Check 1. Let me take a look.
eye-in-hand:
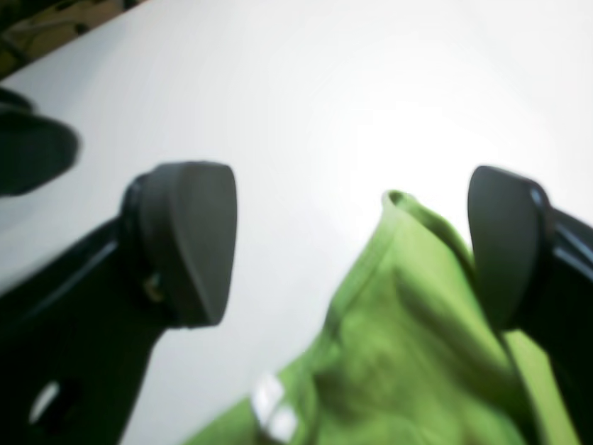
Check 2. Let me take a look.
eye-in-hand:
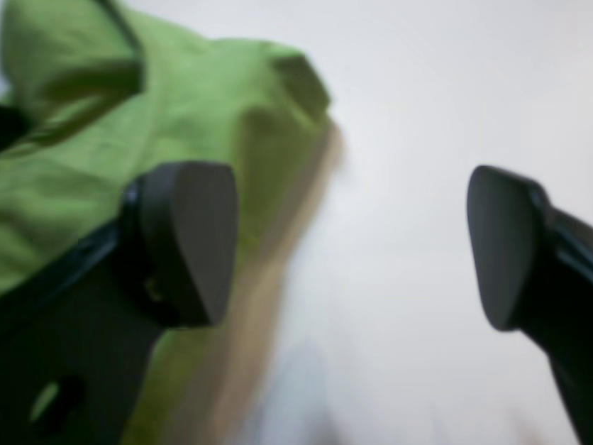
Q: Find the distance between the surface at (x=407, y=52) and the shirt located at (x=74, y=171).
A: 201 mm
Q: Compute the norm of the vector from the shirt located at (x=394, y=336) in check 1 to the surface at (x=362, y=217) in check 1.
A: 73 mm
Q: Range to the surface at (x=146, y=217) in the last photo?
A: 73 mm
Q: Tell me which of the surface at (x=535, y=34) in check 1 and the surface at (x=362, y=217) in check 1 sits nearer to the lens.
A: The surface at (x=362, y=217) in check 1
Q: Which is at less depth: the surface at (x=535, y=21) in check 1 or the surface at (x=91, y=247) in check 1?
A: The surface at (x=91, y=247) in check 1
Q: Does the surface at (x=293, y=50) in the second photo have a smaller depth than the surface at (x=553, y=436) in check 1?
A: No
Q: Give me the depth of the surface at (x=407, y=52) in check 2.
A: 247 mm
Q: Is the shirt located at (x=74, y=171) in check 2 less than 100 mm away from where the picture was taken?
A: No
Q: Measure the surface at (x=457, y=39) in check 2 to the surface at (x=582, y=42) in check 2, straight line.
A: 82 mm
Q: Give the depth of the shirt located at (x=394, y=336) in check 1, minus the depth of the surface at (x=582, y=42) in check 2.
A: -48 mm
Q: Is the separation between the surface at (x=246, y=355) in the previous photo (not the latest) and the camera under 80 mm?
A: No
